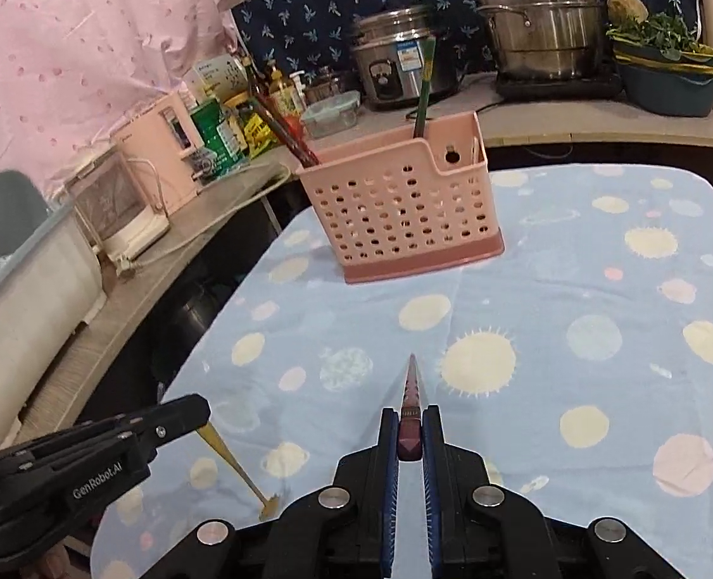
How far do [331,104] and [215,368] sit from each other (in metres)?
0.754

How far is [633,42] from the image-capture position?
477 millimetres

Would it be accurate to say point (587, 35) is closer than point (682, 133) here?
No

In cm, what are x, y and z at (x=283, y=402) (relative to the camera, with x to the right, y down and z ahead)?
(-7.0, 10.4, 35.2)

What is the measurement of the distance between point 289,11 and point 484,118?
2.825ft

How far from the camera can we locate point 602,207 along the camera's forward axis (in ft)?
1.322

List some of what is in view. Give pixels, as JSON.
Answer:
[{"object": "thin yellow stick", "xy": [232, 462]}, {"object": "dark red chopstick", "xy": [411, 398]}]

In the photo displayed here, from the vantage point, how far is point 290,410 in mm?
341

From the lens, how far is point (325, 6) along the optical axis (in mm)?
1027

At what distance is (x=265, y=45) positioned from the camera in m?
1.187

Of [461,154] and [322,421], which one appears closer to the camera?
[322,421]

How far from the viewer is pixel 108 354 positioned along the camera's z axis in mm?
442

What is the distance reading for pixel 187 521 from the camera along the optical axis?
28.2cm

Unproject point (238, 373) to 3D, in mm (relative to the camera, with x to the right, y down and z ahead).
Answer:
(-131, 88, 411)

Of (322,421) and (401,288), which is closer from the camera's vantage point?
(322,421)

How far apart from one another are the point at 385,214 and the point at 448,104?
612 millimetres

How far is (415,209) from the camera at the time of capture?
0.386 metres

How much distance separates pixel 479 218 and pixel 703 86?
1.902 feet
